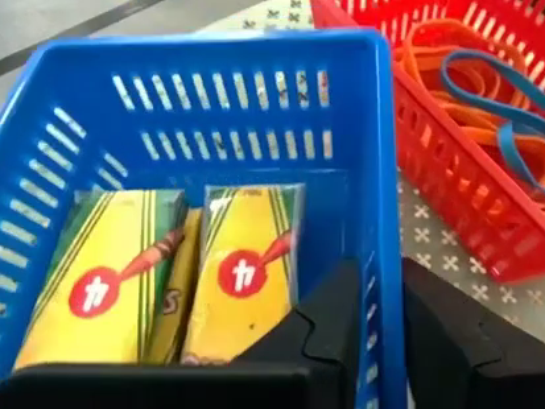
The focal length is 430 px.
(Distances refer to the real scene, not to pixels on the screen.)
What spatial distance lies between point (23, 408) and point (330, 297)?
5.1 centimetres

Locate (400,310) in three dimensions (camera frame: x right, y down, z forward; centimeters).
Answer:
(2.7, 2.2, 8.7)

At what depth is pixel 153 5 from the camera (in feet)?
6.107

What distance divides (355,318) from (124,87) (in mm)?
126

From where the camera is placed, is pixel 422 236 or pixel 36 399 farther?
pixel 422 236

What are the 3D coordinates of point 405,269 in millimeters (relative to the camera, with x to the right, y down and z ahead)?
(30, 15, 94)

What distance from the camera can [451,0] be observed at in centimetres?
37.3

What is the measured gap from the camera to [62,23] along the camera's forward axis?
1.815m

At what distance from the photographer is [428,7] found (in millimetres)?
372

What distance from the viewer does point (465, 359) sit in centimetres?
5.8

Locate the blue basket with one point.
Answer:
(1, 176)

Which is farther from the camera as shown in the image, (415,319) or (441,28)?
(441,28)

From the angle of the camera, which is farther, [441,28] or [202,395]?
[441,28]

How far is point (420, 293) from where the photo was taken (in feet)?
0.263

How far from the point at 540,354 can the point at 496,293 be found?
0.876ft

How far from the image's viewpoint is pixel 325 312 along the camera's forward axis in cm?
7.4

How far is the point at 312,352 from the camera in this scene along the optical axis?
0.060 m
